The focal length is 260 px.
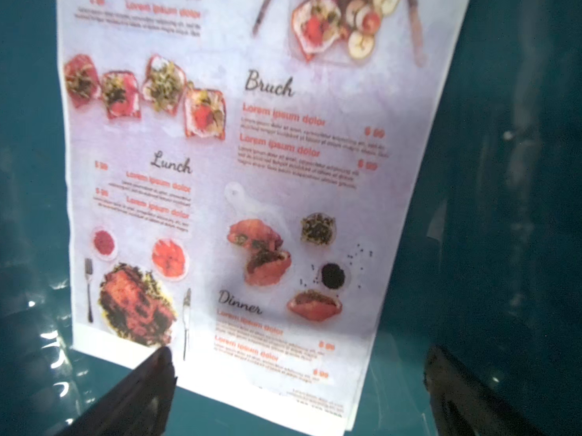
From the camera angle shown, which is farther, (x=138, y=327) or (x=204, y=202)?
(x=138, y=327)

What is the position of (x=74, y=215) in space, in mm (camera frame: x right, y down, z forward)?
(-96, -1, 119)

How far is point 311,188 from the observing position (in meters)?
0.092

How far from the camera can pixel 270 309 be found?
0.352 feet

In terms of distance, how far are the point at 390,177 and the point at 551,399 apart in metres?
0.092

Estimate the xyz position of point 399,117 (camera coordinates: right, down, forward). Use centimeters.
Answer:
(3.4, -2.9, 8.1)

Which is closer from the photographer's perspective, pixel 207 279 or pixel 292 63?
pixel 292 63

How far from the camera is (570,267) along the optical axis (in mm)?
80

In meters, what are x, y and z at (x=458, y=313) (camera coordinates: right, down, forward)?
(0.058, 0.031, 0.091)

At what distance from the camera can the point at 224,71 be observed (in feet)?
0.290

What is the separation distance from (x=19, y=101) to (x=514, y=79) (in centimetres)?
18.0

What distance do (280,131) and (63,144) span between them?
9.3 centimetres

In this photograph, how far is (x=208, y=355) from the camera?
120 millimetres

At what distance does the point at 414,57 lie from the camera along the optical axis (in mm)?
76

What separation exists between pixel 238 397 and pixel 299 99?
0.398 feet

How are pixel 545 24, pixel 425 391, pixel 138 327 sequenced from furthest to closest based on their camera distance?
pixel 138 327 > pixel 425 391 > pixel 545 24

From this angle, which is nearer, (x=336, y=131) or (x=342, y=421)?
(x=336, y=131)

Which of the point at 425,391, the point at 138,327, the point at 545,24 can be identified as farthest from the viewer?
the point at 138,327

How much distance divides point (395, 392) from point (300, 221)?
2.88 inches

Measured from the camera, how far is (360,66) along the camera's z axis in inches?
3.14

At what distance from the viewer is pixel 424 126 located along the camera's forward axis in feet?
0.262

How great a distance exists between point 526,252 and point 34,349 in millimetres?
217

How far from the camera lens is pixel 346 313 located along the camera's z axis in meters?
0.100
